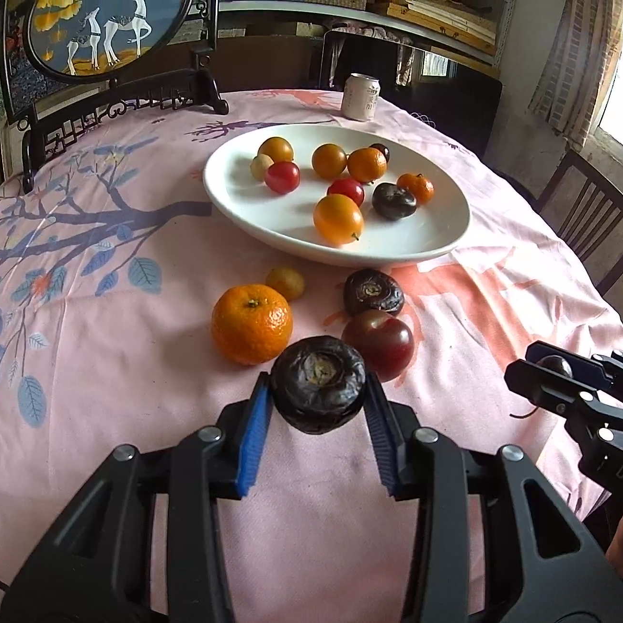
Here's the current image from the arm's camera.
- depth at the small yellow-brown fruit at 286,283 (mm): 182
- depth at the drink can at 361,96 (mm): 433
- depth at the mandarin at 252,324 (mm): 145
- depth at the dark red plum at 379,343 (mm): 146
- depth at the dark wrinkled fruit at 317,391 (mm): 109
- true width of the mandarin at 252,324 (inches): 2
